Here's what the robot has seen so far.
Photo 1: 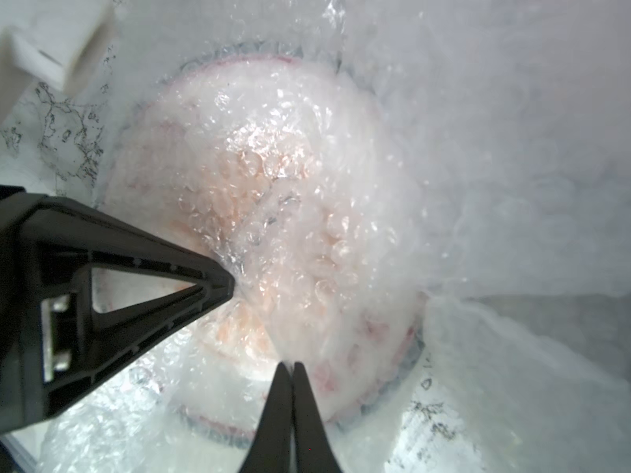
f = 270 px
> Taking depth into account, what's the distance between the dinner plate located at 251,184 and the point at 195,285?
about 0.055 metres
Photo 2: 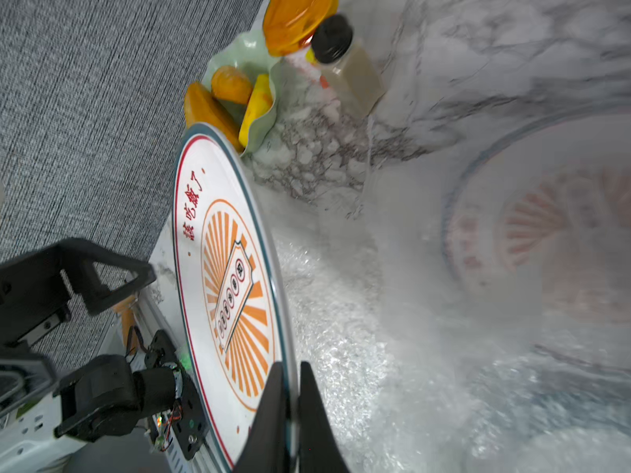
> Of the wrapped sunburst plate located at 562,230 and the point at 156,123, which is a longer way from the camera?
the point at 156,123
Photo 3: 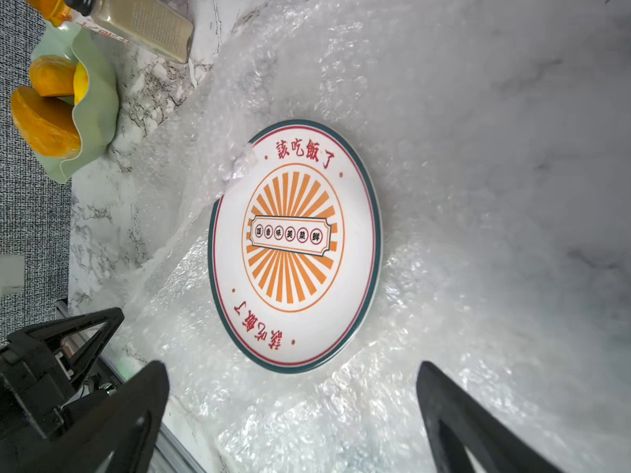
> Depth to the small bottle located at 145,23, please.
about 0.247 metres
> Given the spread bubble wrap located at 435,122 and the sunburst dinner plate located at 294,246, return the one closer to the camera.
the spread bubble wrap
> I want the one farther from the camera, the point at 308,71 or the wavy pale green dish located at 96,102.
the wavy pale green dish located at 96,102
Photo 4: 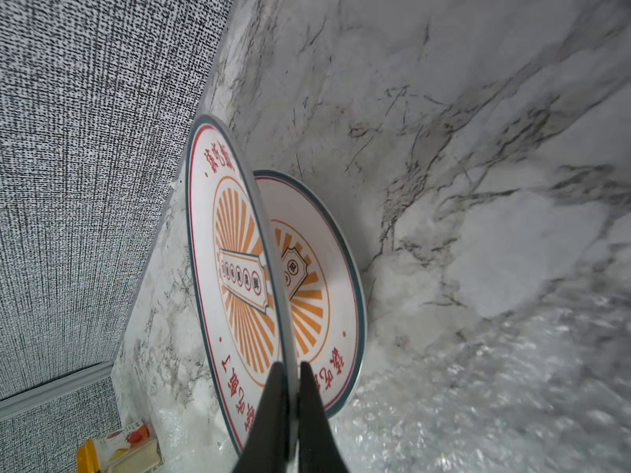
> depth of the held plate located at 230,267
about 0.158 metres
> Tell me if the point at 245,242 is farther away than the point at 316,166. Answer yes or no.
no
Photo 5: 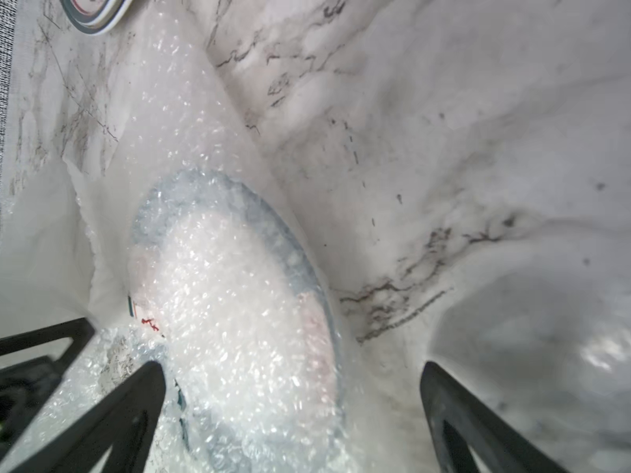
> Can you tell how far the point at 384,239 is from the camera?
about 0.112 metres
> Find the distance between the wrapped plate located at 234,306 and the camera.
about 0.142 metres
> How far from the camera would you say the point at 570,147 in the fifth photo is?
about 0.082 metres
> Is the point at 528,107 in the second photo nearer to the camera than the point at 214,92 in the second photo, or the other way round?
the point at 528,107 in the second photo
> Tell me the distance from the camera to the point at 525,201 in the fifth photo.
about 0.089 metres
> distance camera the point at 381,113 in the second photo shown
about 0.342 metres
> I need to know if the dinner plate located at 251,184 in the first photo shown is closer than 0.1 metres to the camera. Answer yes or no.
no
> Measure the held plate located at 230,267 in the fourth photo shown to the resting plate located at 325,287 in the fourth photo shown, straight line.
about 0.060 metres
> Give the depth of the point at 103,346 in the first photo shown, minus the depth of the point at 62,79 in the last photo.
-0.163 metres
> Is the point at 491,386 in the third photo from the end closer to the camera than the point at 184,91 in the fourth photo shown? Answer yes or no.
yes
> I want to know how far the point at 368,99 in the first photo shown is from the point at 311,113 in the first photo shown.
about 0.027 metres
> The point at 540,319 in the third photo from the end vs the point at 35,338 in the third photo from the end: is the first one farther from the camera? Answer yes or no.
no
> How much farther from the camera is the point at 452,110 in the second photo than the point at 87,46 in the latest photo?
0.075 metres
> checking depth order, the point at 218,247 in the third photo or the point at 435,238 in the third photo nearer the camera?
the point at 435,238 in the third photo
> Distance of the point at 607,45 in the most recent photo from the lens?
about 0.076 metres
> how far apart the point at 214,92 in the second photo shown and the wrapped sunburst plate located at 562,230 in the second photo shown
about 0.467 metres
